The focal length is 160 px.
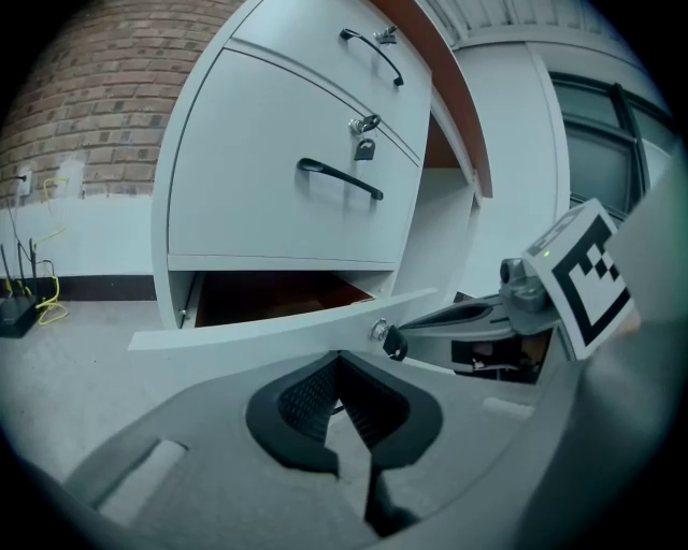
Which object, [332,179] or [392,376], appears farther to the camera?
[332,179]

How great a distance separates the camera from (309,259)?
163mm

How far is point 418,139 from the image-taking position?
0.688 feet

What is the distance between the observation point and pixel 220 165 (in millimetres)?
89

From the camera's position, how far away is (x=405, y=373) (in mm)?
71

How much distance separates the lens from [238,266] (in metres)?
0.121

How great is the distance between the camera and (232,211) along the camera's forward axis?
0.349 feet

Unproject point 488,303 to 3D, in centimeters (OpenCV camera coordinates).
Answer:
(13.3, 2.8, 11.3)

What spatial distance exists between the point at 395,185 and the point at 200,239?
23.7cm

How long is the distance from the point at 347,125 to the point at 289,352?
214 millimetres

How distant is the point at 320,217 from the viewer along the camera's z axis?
0.156 m

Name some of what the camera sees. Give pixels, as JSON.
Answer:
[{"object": "key", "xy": [386, 339]}]

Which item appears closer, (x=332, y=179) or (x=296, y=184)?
(x=296, y=184)

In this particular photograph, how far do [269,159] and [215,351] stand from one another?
13.8 centimetres

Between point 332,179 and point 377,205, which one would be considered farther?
point 377,205

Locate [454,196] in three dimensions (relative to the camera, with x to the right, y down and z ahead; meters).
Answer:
(0.502, -0.333, 0.584)

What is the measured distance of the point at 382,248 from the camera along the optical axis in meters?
0.235

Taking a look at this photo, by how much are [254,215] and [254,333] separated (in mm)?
91
